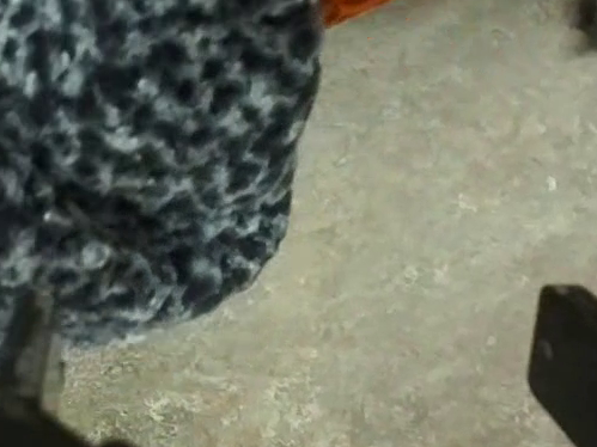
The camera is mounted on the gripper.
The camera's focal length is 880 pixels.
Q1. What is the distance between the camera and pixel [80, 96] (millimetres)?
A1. 210

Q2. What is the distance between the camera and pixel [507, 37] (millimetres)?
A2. 1180

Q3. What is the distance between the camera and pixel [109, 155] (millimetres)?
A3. 224

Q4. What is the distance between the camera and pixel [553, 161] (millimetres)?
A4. 1209

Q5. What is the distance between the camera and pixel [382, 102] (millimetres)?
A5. 1213

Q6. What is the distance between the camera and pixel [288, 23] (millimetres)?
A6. 214

